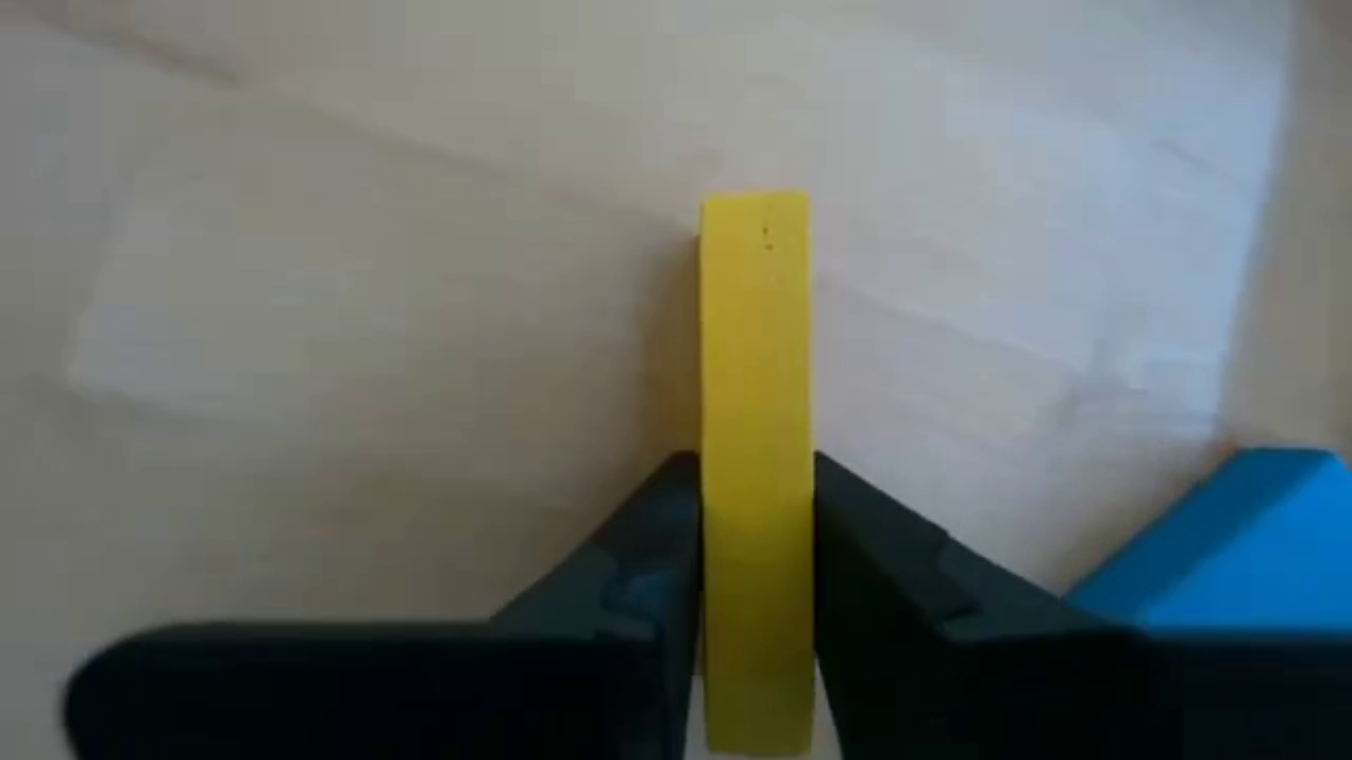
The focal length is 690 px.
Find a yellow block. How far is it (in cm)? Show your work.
Position in the image: (753, 229)
Edge pixels: (702, 474), (812, 473)
Size in pixels = sqrt((812 - 702)^2 + (474 - 473)^2) = 110 px
Real size: about 1.4 cm
Distance = focal length * real size / size in pixels = 690 * 1.4 / 110 = 8.8 cm
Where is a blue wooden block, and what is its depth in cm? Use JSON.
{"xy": [1236, 566], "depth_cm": 11.1}
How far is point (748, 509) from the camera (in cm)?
8.7
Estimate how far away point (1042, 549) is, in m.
0.122
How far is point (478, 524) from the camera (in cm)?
10.4
